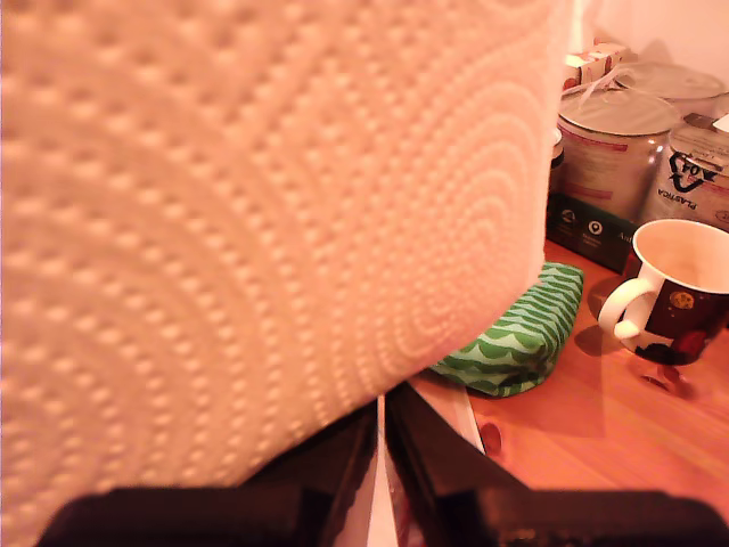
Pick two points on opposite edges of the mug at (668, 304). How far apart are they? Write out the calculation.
True size ≈ 10.6 cm
Opposite edges: (646, 357), (704, 224)
Size in pixels = sqrt((704 - 646)^2 + (357 - 224)^2) = 145 px
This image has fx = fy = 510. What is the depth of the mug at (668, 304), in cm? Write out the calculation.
Distance from the camera = focal length * true size / size in pixels = 510 * 10.6 / 145 = 37.3 cm
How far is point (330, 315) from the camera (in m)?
0.078
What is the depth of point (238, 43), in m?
0.056
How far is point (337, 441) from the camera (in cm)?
9.2
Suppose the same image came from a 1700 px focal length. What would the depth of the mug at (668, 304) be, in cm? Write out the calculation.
Distance from the camera = focal length * true size / size in pixels = 1700 * 10.6 / 145 = 124.3 cm
